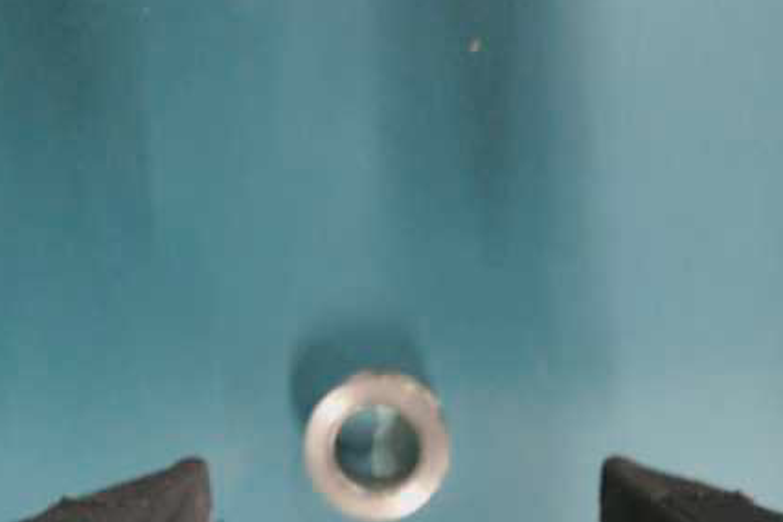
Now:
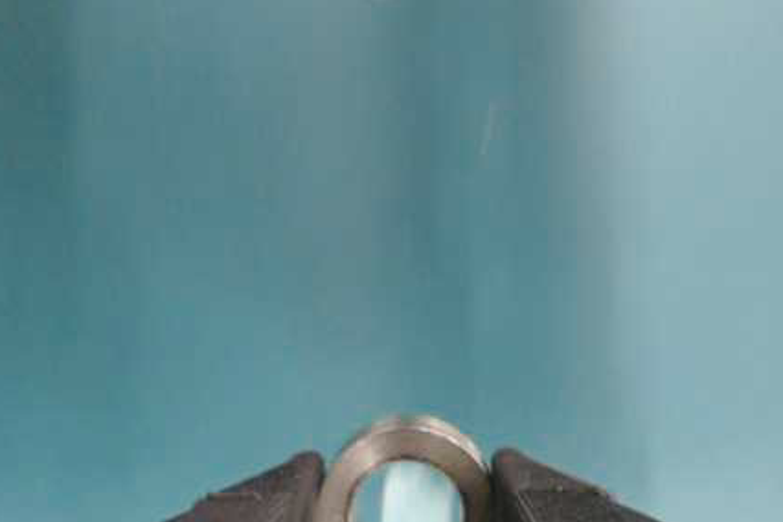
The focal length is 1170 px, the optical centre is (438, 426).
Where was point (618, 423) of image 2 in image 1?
[627, 304]
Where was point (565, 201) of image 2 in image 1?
[577, 74]
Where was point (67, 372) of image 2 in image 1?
[74, 258]
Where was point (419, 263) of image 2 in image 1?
[427, 142]
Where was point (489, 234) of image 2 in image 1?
[499, 110]
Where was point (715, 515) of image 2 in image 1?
[721, 394]
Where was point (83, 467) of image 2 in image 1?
[97, 354]
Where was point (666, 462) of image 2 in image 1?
[673, 342]
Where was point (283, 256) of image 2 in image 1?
[288, 136]
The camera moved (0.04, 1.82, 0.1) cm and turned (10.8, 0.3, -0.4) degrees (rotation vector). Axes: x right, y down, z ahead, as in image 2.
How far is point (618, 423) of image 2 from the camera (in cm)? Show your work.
Match in image 1: (627, 304)
Lens distortion: small
Corrected for the turn = (627, 304) rotated by (-10.8, -0.3, 0.4) degrees = (620, 527)
Parallax in y = 527 - 423 = 104 px
Pixels from centre = 527 - 426 = 101 px
Depth = (focal length * move down - pixels from centre * move ahead) / parallax = (1170 * 1.82 - 101 * 0.1) / 104 = (2129.4 - 10.1) / 104 = 2119.3 / 104 = 20.4 cm
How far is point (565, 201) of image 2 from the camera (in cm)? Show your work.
Match in image 1: (577, 74)
Lens distortion: small
Corrected for the turn = (577, 74) rotated by (-10.8, -0.3, 0.4) degrees = (567, 305)
Parallax in y = 305 - 201 = 104 px
Pixels from centre = 305 - 426 = -121 px
Depth = (focal length * move down - pixels from centre * move ahead) / parallax = (1170 * 1.82 - (-121) * 0.1) / 104 = (2129.4 - (-12.1)) / 104 = 2141.5 / 104 = 20.6 cm
